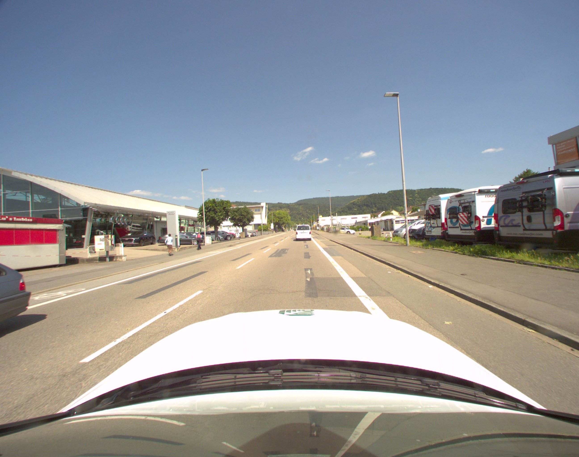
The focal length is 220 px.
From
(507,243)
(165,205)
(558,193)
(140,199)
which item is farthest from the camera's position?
(165,205)

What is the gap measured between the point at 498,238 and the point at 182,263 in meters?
14.3

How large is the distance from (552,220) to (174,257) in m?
19.1

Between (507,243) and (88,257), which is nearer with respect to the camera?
(507,243)

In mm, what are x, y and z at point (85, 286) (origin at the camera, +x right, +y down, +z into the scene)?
(-7390, 2097, 7707)

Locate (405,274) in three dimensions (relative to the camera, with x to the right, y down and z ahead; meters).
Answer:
(3.48, 1.46, 6.76)

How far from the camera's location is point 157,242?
23.9 metres

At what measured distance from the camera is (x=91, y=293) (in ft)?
20.9

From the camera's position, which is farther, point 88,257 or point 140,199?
point 140,199

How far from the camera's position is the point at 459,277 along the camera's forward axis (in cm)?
552

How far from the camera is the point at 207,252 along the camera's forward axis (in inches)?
767

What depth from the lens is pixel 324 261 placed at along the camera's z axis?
9.81 m

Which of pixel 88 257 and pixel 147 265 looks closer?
pixel 147 265

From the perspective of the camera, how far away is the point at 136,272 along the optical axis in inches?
409

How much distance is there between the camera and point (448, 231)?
422 inches

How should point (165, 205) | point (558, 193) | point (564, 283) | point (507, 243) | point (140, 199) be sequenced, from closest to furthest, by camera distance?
1. point (564, 283)
2. point (558, 193)
3. point (507, 243)
4. point (140, 199)
5. point (165, 205)

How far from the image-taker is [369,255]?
10.9m

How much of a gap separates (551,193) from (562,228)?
3.22ft

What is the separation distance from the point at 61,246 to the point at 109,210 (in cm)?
1217

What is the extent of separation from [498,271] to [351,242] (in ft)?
43.6

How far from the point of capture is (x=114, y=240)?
14.2 m

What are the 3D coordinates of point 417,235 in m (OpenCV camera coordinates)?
(8.47, 0.55, 14.76)

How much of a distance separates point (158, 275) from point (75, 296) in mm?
2616
